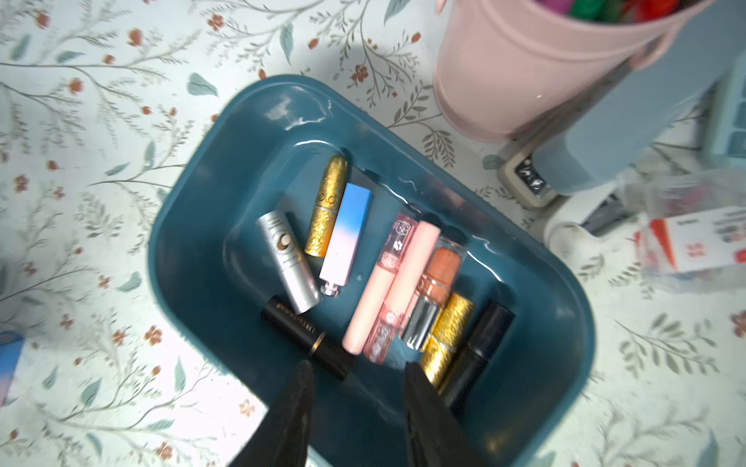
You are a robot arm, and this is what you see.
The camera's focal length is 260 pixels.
Aiming the tool tip at the pink cup without moving forward requires 3 inches to the right and 4 inches up.
To land the fingertips on the gold lipstick @ (335, 174), translate the gripper 1 inch to the left, 1 inch up and 5 inches forward.
